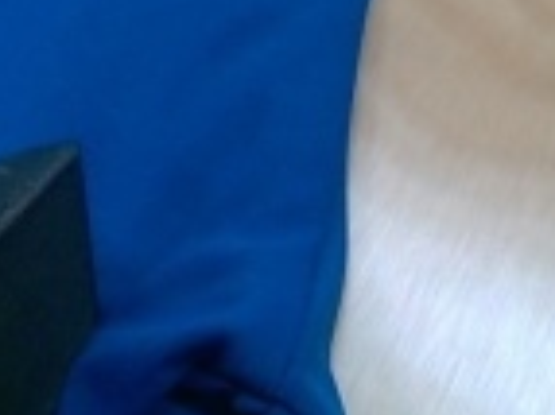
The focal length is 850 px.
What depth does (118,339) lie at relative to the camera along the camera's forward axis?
99 millimetres

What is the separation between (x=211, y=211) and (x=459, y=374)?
41 millimetres

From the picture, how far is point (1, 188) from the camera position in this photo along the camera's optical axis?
8.5 centimetres

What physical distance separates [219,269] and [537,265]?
0.047 meters

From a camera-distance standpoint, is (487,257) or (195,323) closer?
(195,323)

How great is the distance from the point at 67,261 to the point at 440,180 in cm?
5.9

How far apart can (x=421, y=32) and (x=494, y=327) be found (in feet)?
0.161

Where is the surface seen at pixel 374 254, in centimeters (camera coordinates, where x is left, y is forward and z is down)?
(-1.4, 11.9, 0.6)

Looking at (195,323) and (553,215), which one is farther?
(553,215)

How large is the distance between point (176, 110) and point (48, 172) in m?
0.034

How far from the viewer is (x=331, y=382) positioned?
10.3 cm

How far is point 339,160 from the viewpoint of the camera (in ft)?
0.382

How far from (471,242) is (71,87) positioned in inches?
2.43

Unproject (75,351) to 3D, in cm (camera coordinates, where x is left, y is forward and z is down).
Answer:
(2.1, 9.2, 1.5)

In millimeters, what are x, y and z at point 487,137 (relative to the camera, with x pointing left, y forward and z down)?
(-32, 127, -11)

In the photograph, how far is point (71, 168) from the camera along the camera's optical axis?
0.300ft

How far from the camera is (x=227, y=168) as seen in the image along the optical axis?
0.114m

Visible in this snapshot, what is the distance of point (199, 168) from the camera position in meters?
0.114

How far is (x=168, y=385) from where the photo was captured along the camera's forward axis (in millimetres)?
100

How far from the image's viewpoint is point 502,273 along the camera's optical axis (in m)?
0.120
